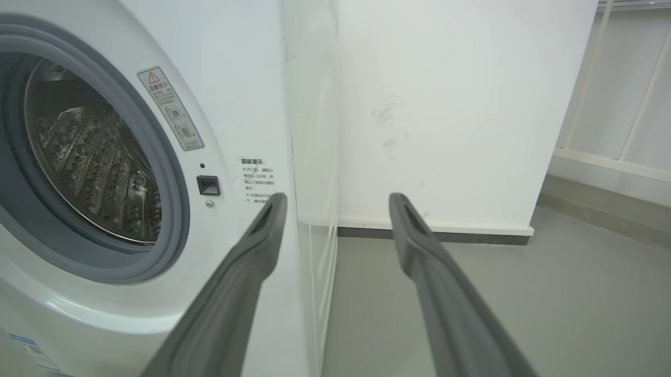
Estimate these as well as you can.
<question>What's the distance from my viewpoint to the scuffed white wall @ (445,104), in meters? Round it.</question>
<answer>0.78 meters</answer>
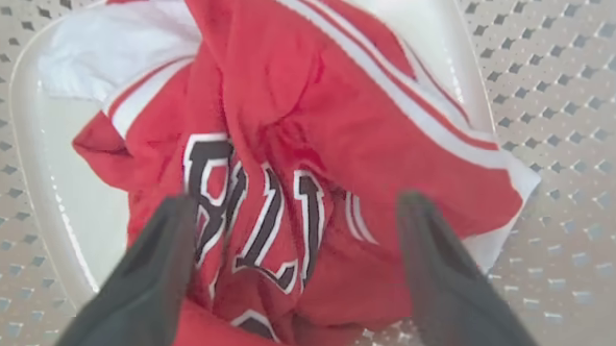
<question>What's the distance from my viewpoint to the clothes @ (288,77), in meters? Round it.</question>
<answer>0.17 meters</answer>
